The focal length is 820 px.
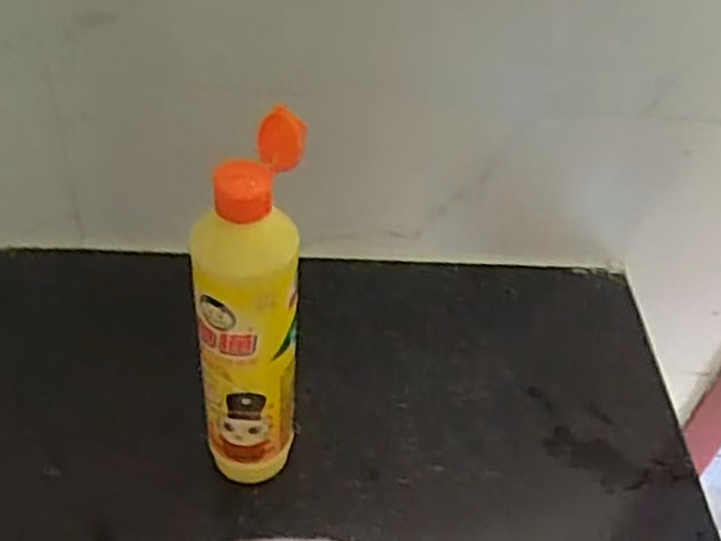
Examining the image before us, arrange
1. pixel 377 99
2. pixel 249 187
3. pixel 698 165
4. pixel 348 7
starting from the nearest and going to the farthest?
pixel 249 187 < pixel 348 7 < pixel 377 99 < pixel 698 165

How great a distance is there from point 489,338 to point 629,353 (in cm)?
11.0

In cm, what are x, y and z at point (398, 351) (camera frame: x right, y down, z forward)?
(2.8, 6.0, 60.8)

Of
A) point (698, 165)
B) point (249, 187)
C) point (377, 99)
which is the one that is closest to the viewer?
point (249, 187)

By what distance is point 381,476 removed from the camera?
539 millimetres

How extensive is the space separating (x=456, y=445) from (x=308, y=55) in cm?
28.0

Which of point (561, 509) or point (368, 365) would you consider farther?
point (368, 365)

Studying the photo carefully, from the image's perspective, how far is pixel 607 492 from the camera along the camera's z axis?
1.798ft

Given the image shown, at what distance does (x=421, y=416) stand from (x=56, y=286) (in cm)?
29.0

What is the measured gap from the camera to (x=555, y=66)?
1.776 feet

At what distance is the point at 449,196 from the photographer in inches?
25.38

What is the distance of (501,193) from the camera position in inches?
25.54

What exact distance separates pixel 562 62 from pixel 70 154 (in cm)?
34.5

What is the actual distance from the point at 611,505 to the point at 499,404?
0.10 metres

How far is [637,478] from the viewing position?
21.91 inches

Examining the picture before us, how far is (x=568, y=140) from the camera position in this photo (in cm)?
61.0

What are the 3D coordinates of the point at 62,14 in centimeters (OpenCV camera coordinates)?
(-18.1, -15.6, 50.5)

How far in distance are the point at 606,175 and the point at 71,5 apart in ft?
1.32

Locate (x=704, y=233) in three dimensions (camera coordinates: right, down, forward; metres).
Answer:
(0.290, -0.031, 0.688)

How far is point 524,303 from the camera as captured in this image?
0.66 m

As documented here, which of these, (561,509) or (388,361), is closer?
(561,509)

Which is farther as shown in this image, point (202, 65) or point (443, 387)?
point (443, 387)

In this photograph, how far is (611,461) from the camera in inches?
22.17
